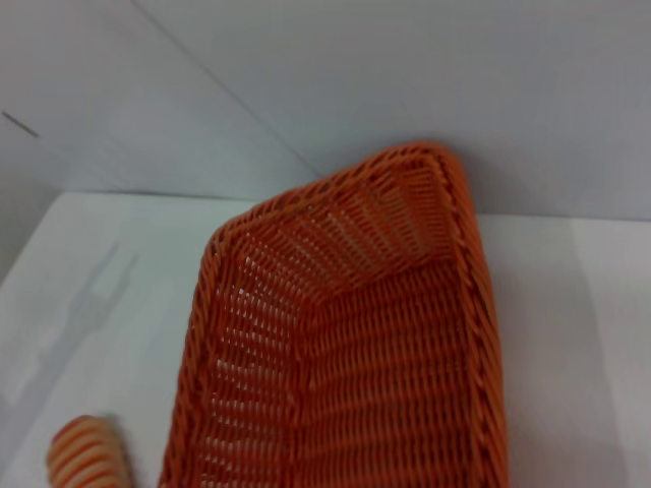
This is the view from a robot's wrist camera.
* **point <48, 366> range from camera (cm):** 65.0
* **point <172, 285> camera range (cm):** 59.4
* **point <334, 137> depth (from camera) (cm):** 39.5
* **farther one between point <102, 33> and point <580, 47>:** point <102, 33>
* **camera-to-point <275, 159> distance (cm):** 46.4
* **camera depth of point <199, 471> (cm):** 35.8
